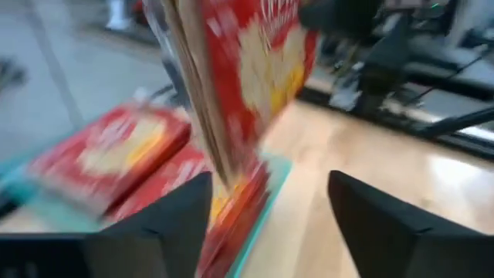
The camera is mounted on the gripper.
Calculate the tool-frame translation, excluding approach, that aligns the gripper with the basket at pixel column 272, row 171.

0.017 m right; 0.082 m down

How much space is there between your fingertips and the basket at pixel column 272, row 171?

0.195 m

